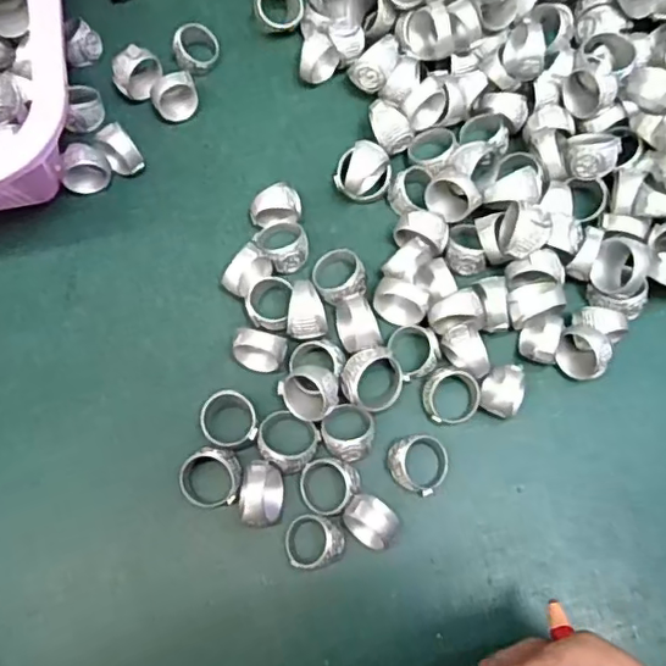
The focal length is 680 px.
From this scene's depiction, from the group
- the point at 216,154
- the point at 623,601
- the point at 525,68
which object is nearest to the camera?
the point at 623,601

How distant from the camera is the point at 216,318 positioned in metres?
0.338

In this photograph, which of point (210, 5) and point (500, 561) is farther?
point (210, 5)

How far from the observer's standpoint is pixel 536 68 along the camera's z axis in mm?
328

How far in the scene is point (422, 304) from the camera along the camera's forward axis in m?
0.317

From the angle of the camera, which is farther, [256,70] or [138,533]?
[256,70]

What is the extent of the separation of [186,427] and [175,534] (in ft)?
0.158

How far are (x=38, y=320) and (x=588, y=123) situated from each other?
294mm

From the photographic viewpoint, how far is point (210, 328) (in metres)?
0.337

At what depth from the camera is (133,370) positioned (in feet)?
1.083

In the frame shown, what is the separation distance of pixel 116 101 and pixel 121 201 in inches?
2.38

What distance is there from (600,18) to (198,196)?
22.9 cm

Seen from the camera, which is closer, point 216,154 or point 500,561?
point 500,561

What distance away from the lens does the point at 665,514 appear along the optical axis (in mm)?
306

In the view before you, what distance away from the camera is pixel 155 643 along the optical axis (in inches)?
11.57

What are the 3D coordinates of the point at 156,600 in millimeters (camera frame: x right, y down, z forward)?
(-77, 117, 299)

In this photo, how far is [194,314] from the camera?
1.114 ft

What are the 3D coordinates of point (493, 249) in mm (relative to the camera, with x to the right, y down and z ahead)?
(76, -40, 325)

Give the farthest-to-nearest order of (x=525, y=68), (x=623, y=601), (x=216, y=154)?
(x=216, y=154) → (x=525, y=68) → (x=623, y=601)

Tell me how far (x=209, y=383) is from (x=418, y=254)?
118mm

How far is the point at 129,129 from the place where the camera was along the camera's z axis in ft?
1.208

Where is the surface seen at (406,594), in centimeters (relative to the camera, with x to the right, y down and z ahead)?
(3.2, 11.4, 29.8)

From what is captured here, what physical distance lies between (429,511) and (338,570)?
48 millimetres
